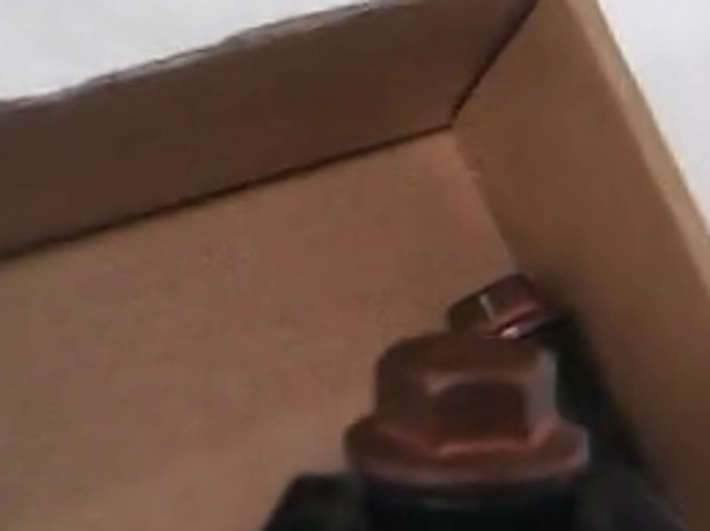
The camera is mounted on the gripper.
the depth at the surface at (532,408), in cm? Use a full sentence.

The camera sees the surface at (532,408) at a depth of 11 cm.

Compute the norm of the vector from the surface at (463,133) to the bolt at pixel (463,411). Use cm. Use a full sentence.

The surface at (463,133) and the bolt at pixel (463,411) sit about 12 cm from each other.

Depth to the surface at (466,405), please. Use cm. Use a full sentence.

The surface at (466,405) lies at roughly 11 cm from the camera.

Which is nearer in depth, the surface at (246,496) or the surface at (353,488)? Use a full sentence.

Comparing how far the surface at (246,496) and the surface at (353,488) are from the camera, the nearer is the surface at (353,488).

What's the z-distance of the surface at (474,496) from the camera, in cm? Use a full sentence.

Seen from the camera, the surface at (474,496) lies at a depth of 10 cm.

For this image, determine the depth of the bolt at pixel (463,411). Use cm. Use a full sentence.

Judging by eye, the bolt at pixel (463,411) is 11 cm from the camera.

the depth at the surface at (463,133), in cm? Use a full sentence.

Along the camera's viewing axis, the surface at (463,133) is 22 cm out.

